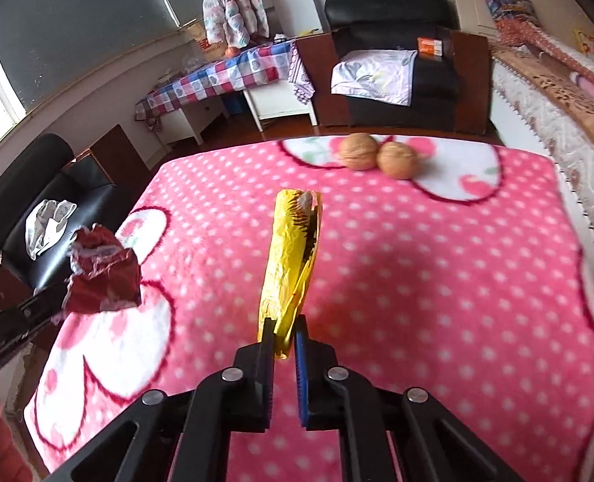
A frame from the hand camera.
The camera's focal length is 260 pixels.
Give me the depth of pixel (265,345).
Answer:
0.094 m.
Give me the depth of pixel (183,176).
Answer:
0.319 m.
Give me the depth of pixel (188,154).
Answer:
1.680 m.
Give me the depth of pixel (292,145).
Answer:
0.278 m.
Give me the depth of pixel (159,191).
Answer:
0.320 m.
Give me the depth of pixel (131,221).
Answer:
0.291 m.
